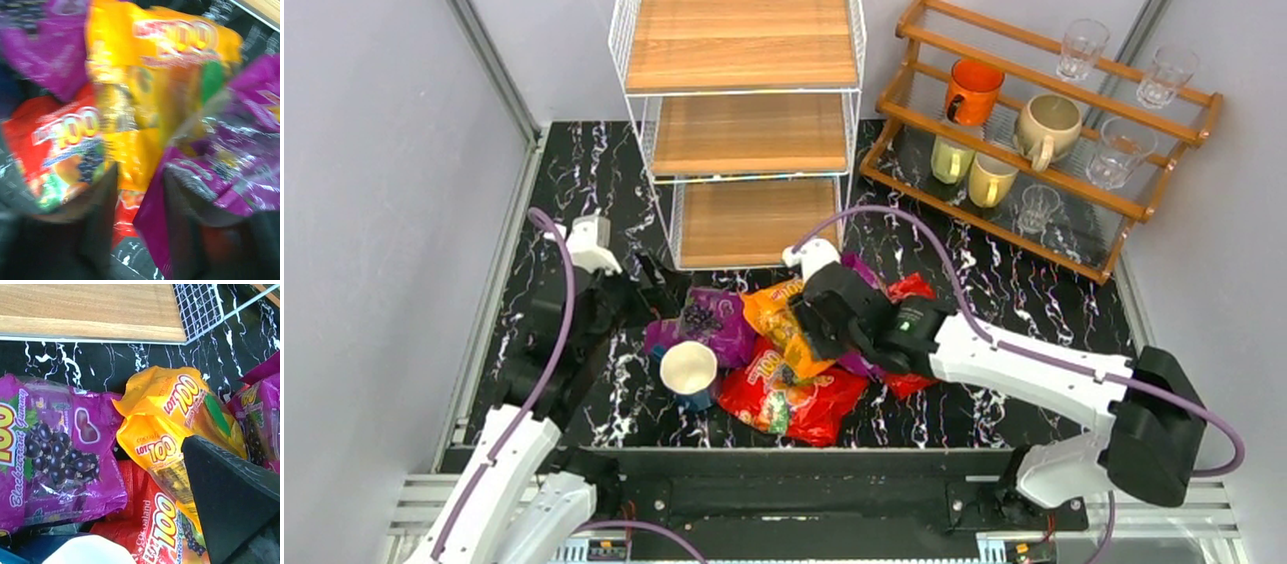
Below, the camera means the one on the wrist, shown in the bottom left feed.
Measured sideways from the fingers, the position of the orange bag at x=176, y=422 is 8.1cm to the right.
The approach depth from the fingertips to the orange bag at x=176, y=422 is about 10.3cm.
